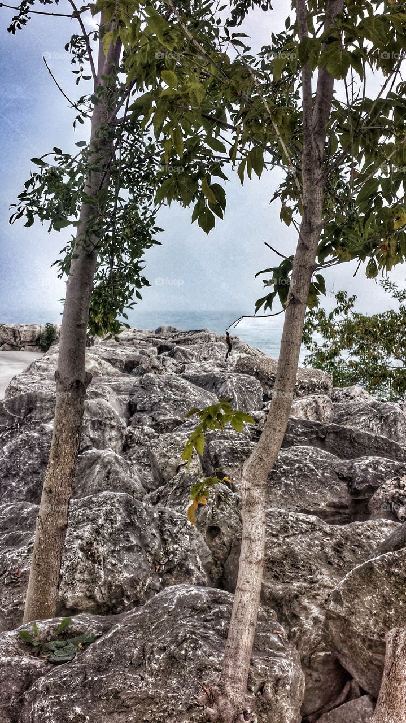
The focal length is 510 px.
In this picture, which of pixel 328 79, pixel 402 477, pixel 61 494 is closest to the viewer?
pixel 328 79

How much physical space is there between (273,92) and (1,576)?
543 centimetres

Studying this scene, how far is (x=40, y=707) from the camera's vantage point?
3408 mm

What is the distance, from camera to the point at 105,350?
1780 centimetres

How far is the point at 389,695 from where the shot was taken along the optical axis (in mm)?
3404

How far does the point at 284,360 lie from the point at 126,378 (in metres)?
11.1

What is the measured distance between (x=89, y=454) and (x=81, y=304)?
308 cm

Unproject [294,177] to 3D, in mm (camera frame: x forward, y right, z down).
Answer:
(3217, 578, -1164)

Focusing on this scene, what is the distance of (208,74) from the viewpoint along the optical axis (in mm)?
3619

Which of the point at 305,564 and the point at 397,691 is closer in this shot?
the point at 397,691

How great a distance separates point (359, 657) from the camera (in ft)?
13.7

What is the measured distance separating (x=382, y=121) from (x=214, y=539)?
481 centimetres

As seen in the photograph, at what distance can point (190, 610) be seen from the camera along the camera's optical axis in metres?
4.08

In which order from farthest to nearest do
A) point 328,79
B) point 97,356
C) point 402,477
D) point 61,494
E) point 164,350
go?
point 164,350, point 97,356, point 402,477, point 61,494, point 328,79

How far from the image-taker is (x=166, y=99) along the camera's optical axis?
2.74 metres

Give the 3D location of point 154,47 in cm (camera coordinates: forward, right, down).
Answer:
(288, -27, -177)

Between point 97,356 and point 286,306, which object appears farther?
point 97,356

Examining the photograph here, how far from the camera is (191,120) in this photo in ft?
9.22

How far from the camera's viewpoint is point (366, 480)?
736cm

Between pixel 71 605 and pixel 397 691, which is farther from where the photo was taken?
pixel 71 605

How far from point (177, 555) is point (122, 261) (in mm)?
3372

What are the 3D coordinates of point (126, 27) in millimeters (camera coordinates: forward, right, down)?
(2904, -435, -1904)

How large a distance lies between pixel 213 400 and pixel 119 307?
229 inches
